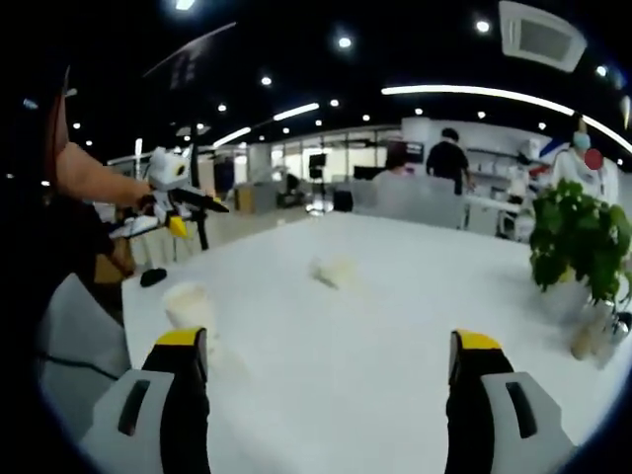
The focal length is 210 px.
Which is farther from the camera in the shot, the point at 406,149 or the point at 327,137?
the point at 327,137

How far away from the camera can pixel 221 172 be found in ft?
17.61

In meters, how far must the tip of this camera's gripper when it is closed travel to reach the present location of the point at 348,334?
0.22

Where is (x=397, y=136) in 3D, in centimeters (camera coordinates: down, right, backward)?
(-273.6, 187.0, -484.3)

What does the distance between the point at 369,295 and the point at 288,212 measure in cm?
508.9

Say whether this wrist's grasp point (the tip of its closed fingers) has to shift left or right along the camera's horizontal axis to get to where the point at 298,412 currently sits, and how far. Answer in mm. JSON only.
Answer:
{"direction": "left", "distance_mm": 44}

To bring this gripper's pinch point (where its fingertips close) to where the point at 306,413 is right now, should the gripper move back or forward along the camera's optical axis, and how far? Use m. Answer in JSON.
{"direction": "forward", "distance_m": 0.055}

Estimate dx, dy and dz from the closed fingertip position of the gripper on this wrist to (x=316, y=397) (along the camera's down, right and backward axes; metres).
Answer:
(0.140, -0.024, -0.078)

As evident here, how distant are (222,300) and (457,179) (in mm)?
2383

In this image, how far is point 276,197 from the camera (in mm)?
5554

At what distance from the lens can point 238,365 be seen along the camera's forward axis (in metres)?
0.25

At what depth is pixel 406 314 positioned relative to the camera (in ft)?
1.18

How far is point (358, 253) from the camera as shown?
0.67m

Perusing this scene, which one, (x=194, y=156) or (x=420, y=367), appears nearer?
(x=420, y=367)

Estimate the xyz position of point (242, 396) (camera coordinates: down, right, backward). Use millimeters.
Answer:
(200, -108, -196)

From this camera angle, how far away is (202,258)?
24.83 inches

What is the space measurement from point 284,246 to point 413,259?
1.429 feet

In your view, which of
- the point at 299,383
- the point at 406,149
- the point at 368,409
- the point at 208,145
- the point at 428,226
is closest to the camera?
the point at 368,409

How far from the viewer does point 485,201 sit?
2.12 metres

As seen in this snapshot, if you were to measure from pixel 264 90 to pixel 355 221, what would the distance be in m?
3.76

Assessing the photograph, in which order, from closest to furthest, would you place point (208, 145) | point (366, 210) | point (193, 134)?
point (193, 134), point (366, 210), point (208, 145)

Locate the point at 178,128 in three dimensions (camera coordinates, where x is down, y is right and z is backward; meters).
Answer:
(-2.946, -3.930, -3.912)

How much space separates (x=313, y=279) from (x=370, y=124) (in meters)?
5.78

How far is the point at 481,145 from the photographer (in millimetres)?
3412

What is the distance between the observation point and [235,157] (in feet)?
17.61

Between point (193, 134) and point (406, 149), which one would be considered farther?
point (406, 149)

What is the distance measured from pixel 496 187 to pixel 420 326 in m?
4.88
